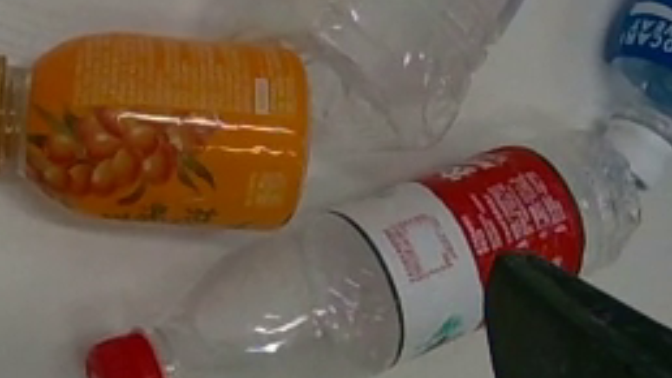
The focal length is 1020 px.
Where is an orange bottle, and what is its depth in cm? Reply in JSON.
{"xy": [160, 129], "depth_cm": 31.3}
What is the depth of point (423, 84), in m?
0.342
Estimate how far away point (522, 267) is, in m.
0.136
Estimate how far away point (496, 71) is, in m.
0.445
